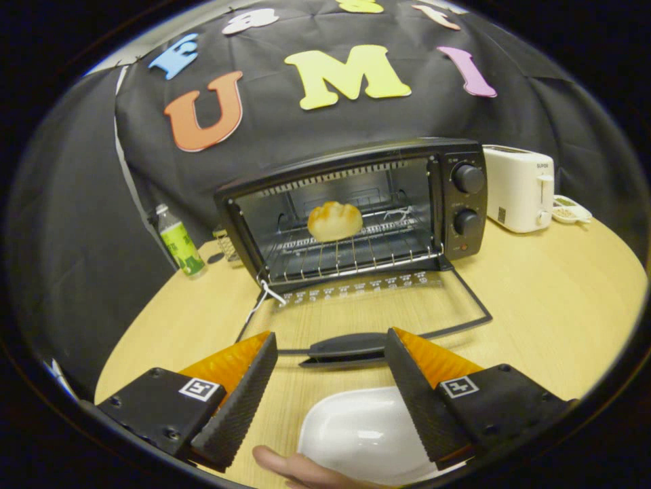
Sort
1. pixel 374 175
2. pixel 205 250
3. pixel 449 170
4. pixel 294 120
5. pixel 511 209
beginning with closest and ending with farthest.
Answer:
pixel 449 170, pixel 511 209, pixel 374 175, pixel 294 120, pixel 205 250

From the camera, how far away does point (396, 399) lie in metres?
0.136

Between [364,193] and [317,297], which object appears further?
[364,193]

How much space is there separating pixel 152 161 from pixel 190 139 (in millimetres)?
192

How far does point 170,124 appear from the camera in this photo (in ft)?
1.720

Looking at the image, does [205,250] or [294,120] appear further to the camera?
[205,250]

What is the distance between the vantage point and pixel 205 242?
71.3 centimetres

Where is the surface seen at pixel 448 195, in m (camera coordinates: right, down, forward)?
(0.137, -0.065, 0.217)

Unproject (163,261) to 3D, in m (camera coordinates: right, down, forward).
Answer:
(-0.657, 0.071, 0.722)

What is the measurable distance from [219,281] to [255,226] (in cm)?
21.6

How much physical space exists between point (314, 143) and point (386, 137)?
0.200 metres

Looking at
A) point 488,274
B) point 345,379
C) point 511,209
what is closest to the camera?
point 345,379

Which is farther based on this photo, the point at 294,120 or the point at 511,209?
the point at 294,120

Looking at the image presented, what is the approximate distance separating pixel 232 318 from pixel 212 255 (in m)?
0.329

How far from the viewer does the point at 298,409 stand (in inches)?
5.77

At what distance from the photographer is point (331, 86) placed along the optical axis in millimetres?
499

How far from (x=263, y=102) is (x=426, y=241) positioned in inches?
24.97

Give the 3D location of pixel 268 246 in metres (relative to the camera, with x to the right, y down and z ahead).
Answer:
(-0.085, 0.002, 0.327)

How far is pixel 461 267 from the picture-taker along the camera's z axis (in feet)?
0.912

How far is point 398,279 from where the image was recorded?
0.988 feet

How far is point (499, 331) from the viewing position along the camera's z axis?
0.162 m

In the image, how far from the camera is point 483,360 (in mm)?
140

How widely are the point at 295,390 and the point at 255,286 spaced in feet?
0.772
